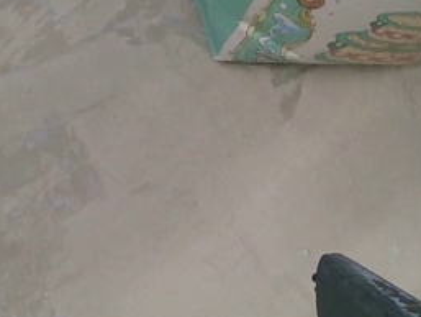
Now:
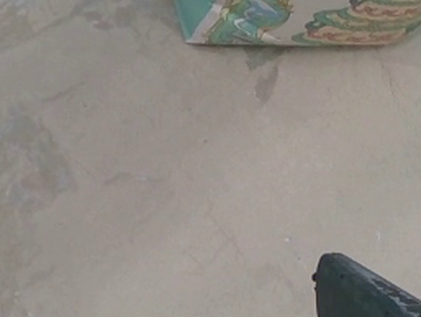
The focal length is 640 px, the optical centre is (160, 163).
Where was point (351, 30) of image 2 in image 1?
[372, 51]
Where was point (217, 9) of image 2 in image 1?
[243, 26]
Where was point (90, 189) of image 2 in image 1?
[118, 198]
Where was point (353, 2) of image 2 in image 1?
[373, 25]
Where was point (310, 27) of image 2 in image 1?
[332, 46]
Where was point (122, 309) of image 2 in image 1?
[144, 313]
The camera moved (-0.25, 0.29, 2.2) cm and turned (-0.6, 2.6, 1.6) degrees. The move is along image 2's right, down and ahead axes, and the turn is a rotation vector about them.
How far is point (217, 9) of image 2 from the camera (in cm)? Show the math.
Match in image 1: (243, 26)
Lens distortion: small
With the camera's turn undone = (243, 26) rotated by (0.6, -2.6, -1.6) degrees = (210, 18)
Parallax in y = 18 − 9 = 9 px, too small to triangulate
Estimated depth ≈ 44.8 cm
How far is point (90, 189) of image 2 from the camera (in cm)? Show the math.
Match in image 1: (118, 198)
Lens distortion: small
With the camera's turn undone = (118, 198) rotated by (0.6, -2.6, -1.6) degrees = (90, 193)
Parallax in y = 193 − 189 = 4 px, too small to triangulate
Estimated depth ≈ 45.2 cm
